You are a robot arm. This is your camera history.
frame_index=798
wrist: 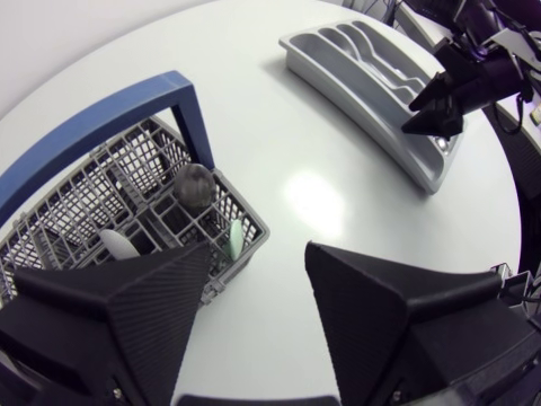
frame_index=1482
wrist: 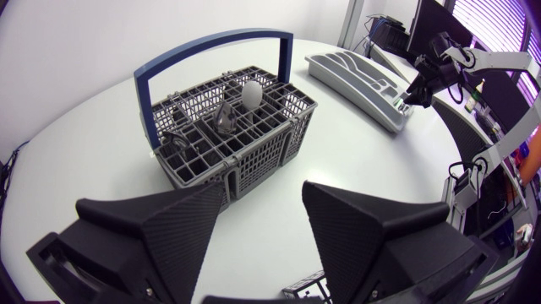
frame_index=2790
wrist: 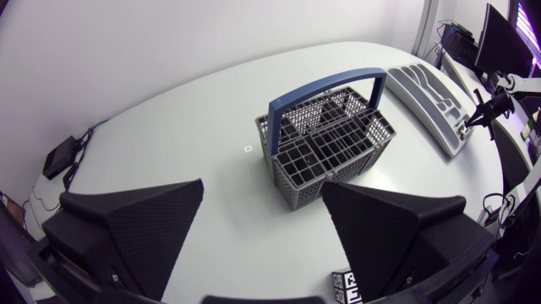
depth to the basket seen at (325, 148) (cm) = 28.5
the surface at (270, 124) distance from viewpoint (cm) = 23.5
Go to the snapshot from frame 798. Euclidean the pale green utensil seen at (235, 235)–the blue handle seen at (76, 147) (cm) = 9.4
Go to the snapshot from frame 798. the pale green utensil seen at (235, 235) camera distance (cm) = 14.2
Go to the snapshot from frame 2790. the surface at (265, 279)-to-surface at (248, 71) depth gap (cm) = 37.6
